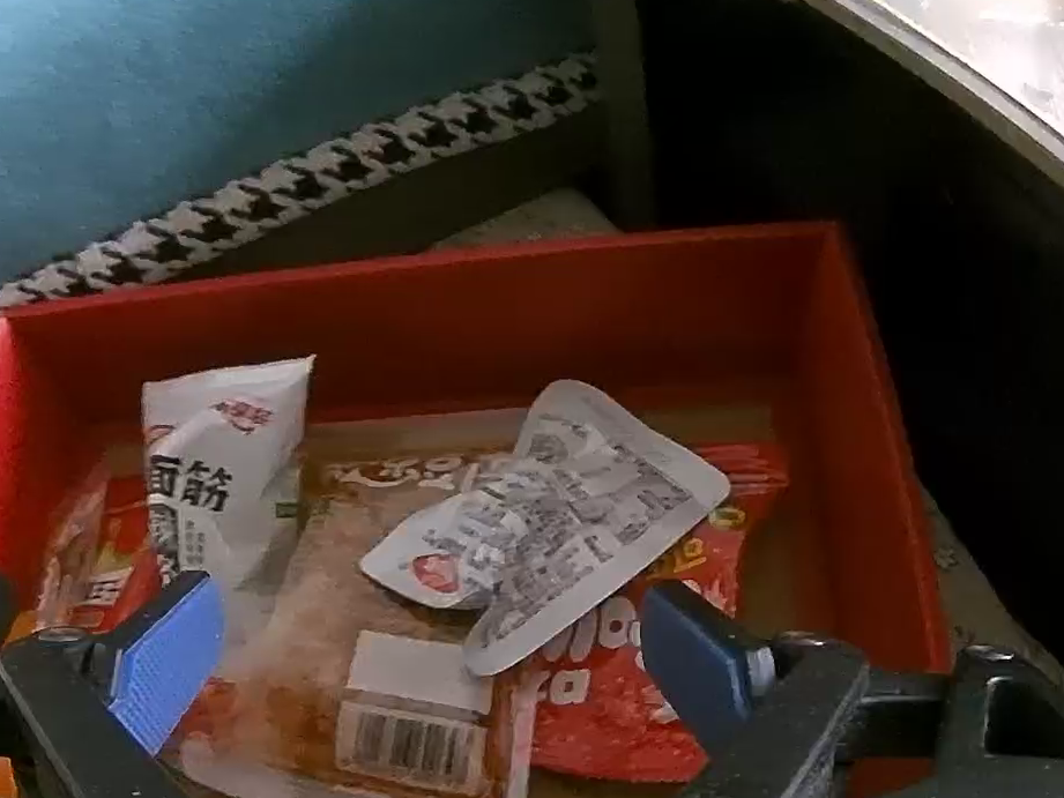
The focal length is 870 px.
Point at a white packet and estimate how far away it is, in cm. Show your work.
Position in the image: (223, 433)
Opposite edges: (146, 488), (295, 503)
Size in pixels = sqrt((295 - 146)^2 + (503 - 488)^2) = 150 px
True size ≈ 4.4 cm
Distance = focal length * true size / size in pixels = 870 * 4.4 / 150 = 25.5 cm
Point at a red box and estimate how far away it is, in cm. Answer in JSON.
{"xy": [712, 314], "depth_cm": 24.5}
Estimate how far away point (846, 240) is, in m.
0.212
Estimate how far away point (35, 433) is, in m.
0.294
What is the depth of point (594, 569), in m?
0.217
